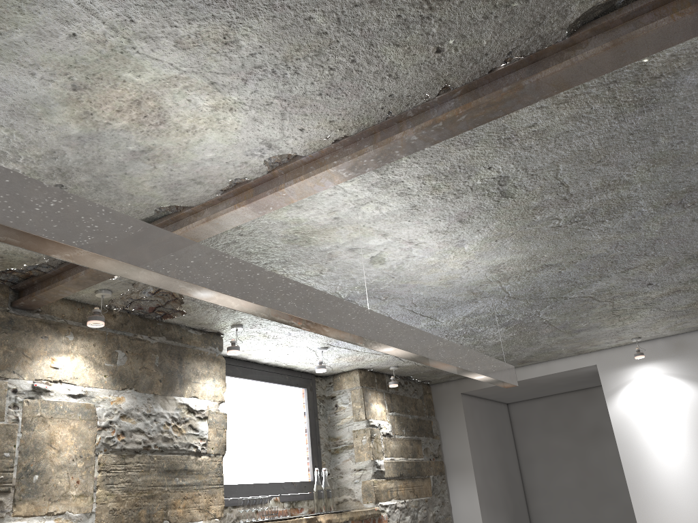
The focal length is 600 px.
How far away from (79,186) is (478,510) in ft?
15.8

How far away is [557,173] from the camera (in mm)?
2200

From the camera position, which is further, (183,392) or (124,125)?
(183,392)

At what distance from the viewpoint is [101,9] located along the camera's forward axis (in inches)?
51.3

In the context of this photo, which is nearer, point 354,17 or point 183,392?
point 354,17

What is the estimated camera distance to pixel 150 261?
133 cm

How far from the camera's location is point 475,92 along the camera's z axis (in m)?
1.67

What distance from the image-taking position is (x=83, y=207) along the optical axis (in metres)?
1.22

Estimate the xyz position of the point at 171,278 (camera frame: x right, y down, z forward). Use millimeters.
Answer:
(-403, 38, 1372)

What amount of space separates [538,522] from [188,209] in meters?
5.84

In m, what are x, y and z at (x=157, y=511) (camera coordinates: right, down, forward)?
(-0.94, 1.22, 2.95)

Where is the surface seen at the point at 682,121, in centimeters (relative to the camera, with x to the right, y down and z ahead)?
(108, -45, 195)

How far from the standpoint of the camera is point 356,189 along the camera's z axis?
7.07ft

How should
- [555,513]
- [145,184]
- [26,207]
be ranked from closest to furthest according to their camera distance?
1. [26,207]
2. [145,184]
3. [555,513]

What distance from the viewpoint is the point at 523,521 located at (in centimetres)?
635

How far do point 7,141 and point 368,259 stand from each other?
154 centimetres

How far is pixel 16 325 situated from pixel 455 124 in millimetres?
2081

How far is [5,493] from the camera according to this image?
2.39 meters

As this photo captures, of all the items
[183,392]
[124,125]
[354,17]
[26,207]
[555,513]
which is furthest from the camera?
[555,513]

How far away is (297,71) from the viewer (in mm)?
1550

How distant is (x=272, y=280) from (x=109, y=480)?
5.58 ft

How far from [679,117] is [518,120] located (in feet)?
1.79

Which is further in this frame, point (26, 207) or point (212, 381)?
point (212, 381)
